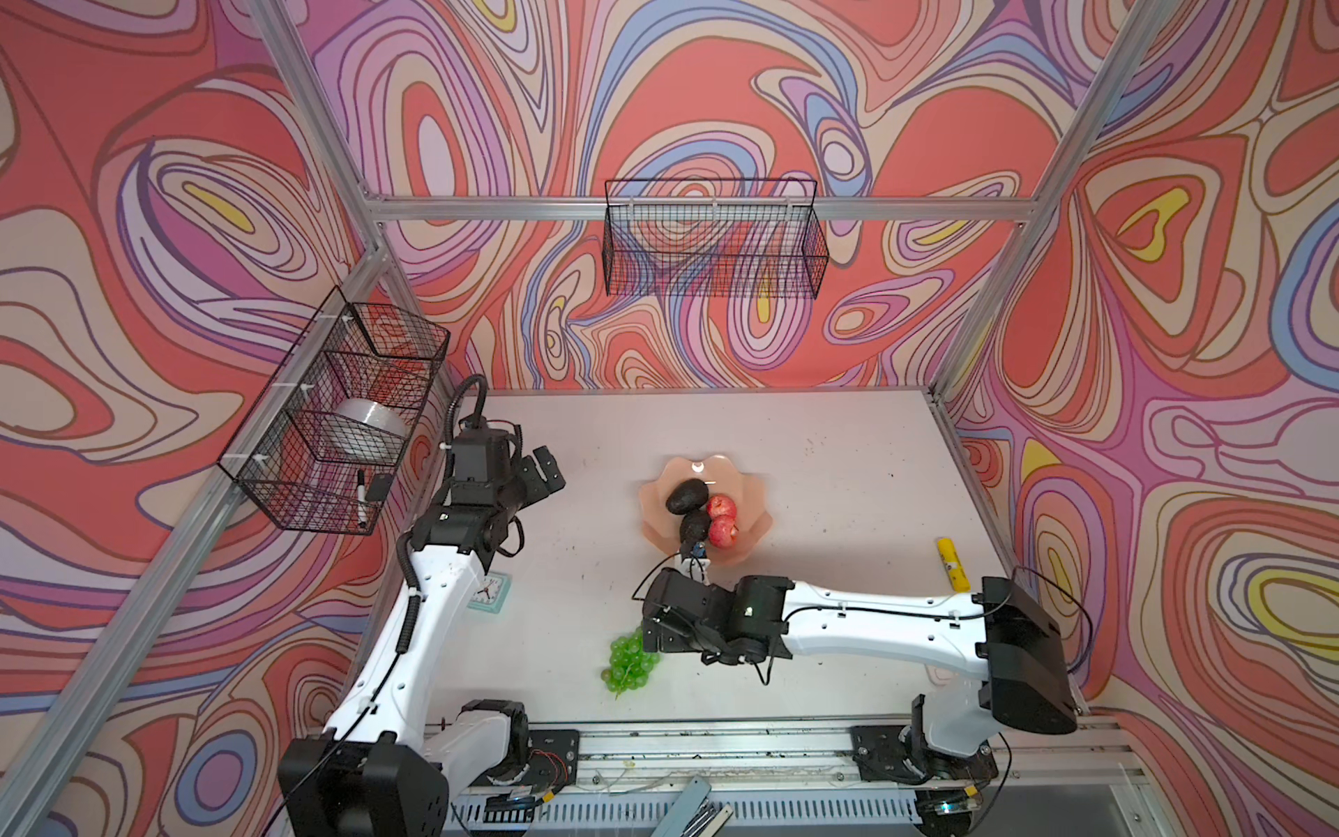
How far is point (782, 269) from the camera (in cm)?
104.7
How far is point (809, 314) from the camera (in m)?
1.132
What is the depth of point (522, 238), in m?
0.982
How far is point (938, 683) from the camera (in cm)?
81.2
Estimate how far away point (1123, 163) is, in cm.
77.9
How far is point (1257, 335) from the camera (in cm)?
59.2
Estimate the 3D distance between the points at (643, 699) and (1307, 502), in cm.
83.4
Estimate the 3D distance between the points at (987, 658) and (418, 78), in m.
1.046
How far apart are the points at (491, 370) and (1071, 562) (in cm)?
122.4
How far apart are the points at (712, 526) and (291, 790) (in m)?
0.673
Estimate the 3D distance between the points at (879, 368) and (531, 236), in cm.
85.1
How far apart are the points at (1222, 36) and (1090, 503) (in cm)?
63.2
